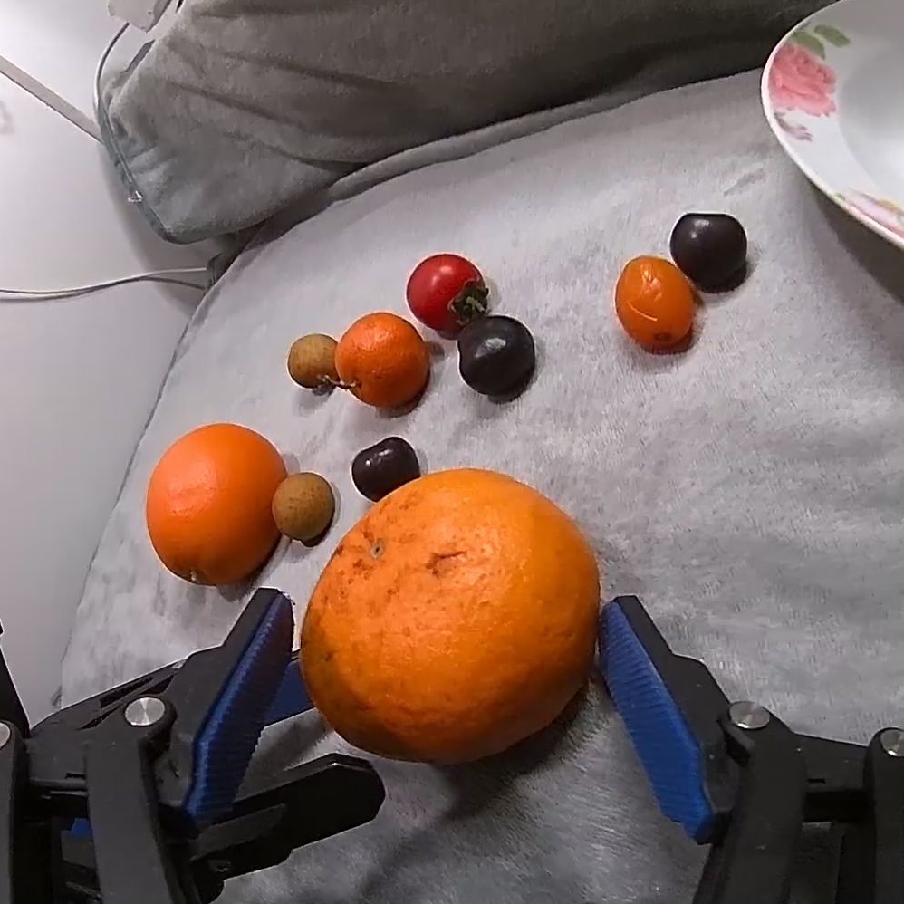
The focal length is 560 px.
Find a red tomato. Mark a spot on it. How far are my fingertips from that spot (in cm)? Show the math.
Where the fingertips would meet: at (444, 612), depth ≈ 12.9 cm
Red tomato: at (447, 293), depth ≈ 20.6 cm
Forward = object depth - fingertip depth = 20.6 - 12.9 = 7.7 cm
Right of the fingertips ≈ 0.2 cm
Down from the fingertips ≈ -9.9 cm
Distance = sqrt(forward^2 + right^2 + down^2) = sqrt(7.7^2 + 0.2^2 + (-9.9)^2) = 12.5 cm
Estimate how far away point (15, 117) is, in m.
0.32
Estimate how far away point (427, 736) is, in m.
0.10
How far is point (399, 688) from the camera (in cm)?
9.8
